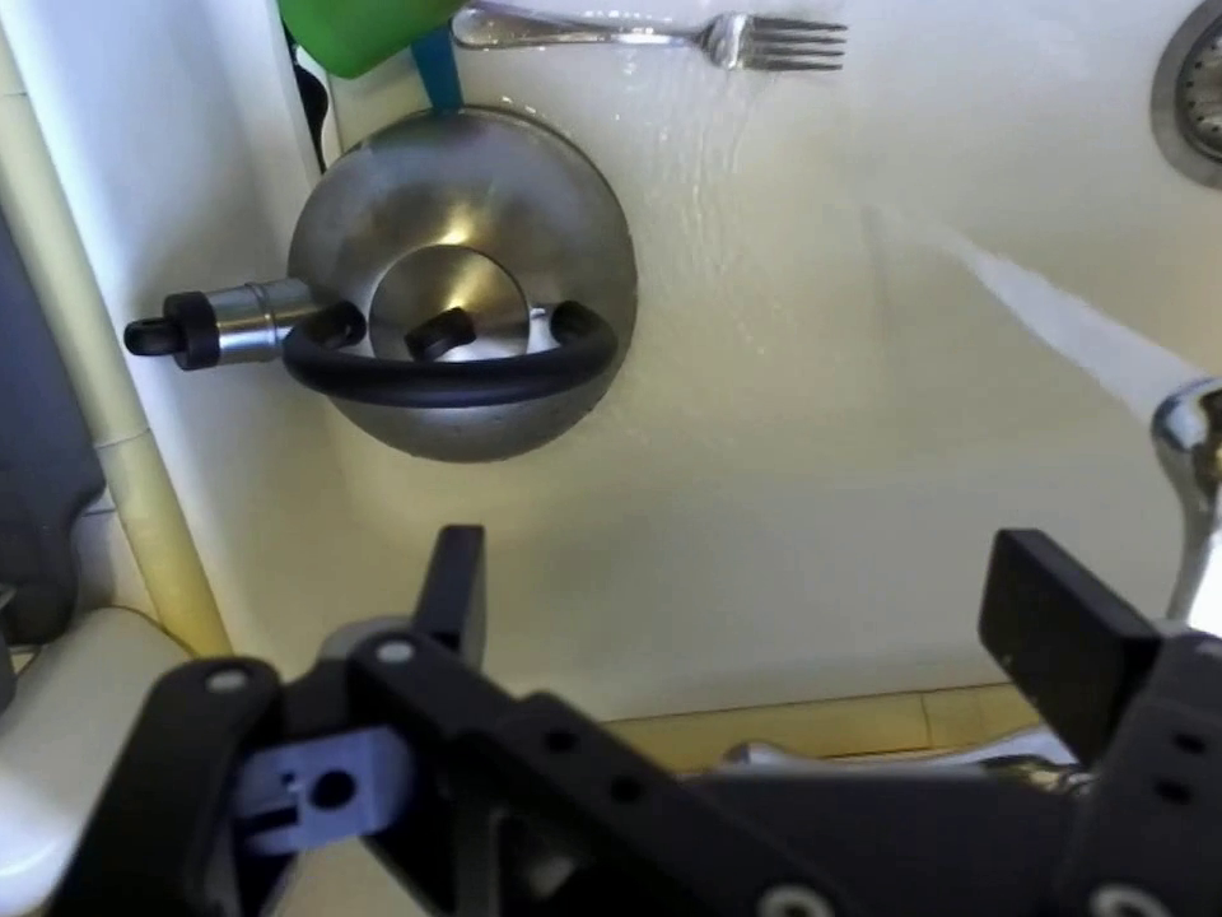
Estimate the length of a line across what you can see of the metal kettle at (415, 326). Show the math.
Real size ≈ 16.5 cm
Endpoints: (312, 195), (515, 453)
Size in pixels = sqrt((515 - 312)^2 + (453 - 195)^2) = 328 px
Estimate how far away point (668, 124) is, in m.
0.52
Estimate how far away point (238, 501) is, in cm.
49.1
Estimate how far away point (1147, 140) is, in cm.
51.0
